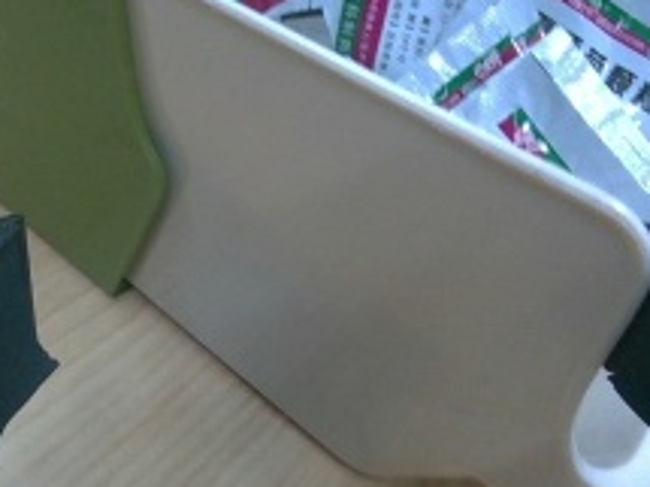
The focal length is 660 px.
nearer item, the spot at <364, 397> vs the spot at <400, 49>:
the spot at <364, 397>
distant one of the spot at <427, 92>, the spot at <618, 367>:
the spot at <427, 92>
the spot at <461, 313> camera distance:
0.102 m
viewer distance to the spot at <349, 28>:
0.199 m
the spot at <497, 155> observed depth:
0.083 m
